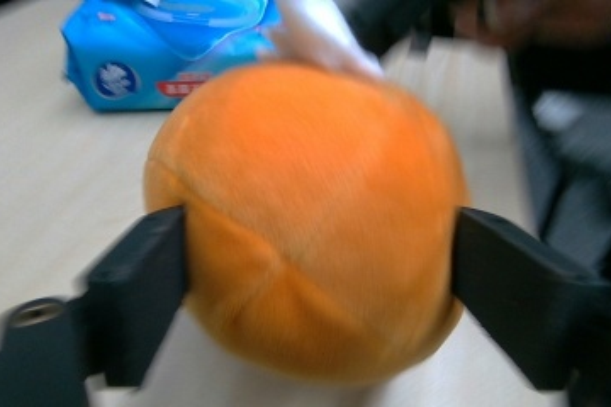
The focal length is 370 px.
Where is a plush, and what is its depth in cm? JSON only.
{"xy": [302, 158], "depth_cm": 7.9}
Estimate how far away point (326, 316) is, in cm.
7.5
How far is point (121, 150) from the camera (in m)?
0.275
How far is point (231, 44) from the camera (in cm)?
27.2
